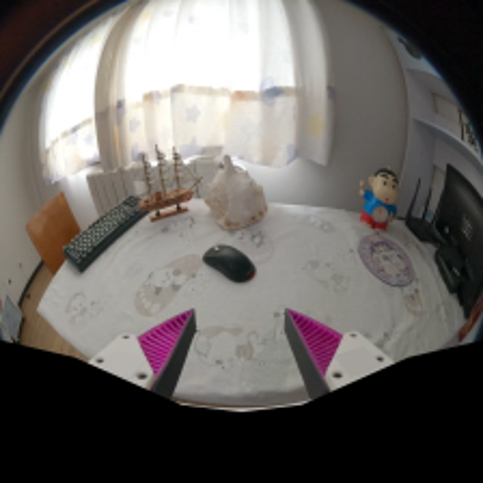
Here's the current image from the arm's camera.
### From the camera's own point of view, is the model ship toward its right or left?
left

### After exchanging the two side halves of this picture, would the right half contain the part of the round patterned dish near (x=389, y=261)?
no

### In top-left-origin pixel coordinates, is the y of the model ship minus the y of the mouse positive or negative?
negative

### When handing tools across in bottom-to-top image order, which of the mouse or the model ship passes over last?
the model ship

